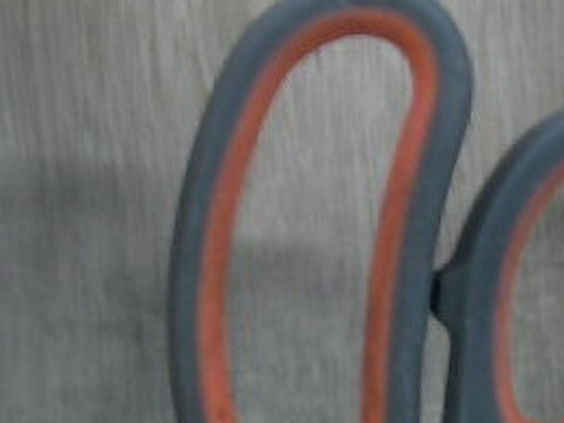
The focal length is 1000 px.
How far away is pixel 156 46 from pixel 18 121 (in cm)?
2.9

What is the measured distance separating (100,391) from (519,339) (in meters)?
0.082

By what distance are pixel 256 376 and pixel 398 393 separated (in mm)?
72

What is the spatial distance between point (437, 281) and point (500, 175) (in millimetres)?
15

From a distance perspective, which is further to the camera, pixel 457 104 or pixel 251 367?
pixel 251 367

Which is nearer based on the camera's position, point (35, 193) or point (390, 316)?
point (390, 316)

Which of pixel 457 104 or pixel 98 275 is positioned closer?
pixel 457 104

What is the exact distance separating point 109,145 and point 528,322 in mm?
87

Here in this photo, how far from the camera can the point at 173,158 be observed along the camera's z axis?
7.56 inches

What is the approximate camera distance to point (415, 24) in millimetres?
142

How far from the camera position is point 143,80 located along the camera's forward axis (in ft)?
0.629

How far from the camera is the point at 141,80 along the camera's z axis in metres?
0.192

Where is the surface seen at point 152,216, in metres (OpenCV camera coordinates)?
(-0.024, 0.001, 0.192)

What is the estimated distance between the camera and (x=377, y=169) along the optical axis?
0.633ft

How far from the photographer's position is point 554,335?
194 mm

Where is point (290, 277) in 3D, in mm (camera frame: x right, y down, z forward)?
(2, 13, 193)

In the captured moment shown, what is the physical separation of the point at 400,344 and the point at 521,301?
0.251ft

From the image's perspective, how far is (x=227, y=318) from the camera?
19.3 centimetres

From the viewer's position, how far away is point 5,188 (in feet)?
0.629

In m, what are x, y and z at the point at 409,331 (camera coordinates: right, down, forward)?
(0.016, 0.015, 0.124)

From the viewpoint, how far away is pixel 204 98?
192 mm
